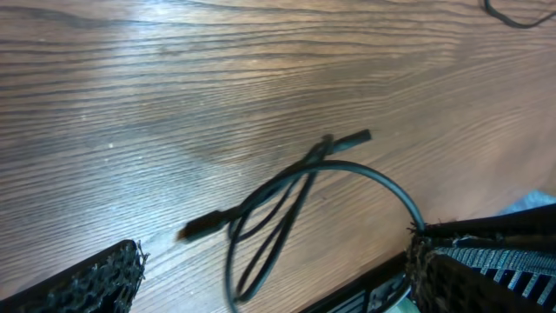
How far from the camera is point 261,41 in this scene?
20.3 centimetres

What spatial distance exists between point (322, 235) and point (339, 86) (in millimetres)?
174

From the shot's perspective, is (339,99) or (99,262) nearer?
(99,262)

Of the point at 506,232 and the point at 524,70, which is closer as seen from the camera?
the point at 506,232

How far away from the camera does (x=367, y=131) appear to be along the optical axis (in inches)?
11.84

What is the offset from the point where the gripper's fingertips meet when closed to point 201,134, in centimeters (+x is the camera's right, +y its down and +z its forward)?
(-5.6, -5.0, 11.3)

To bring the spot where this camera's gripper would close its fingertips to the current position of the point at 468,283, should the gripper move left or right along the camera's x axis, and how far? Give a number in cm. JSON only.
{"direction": "right", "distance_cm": 4.8}

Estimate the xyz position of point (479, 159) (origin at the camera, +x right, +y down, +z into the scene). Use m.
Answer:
(0.338, 0.004, 0.470)

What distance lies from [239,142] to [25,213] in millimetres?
143

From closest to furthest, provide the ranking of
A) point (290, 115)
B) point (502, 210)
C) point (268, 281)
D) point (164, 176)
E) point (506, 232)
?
point (506, 232) < point (164, 176) < point (290, 115) < point (268, 281) < point (502, 210)

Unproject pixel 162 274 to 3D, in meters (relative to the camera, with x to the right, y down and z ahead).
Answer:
(-0.100, 0.101, 0.241)

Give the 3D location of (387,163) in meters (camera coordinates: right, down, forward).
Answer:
(0.132, 0.008, 0.342)

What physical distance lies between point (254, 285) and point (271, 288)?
2.6 cm

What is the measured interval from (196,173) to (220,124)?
0.04 m

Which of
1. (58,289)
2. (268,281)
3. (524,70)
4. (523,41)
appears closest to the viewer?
(58,289)

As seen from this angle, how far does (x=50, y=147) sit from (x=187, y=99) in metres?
0.08

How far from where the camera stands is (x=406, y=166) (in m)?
0.36

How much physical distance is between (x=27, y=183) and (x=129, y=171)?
0.05 metres

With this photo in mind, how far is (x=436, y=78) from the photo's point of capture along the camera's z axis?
12.73 inches

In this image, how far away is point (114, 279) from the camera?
3.20 inches

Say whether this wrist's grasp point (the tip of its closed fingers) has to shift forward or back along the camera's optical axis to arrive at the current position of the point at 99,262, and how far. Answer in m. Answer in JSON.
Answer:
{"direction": "back", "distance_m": 0.019}

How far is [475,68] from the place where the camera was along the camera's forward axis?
356mm

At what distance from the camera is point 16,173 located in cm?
16.1

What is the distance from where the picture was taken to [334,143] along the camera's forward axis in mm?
283

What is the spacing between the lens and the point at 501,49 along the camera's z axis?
0.37 meters

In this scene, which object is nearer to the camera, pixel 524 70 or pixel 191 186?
pixel 191 186

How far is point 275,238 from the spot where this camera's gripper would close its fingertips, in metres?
0.20
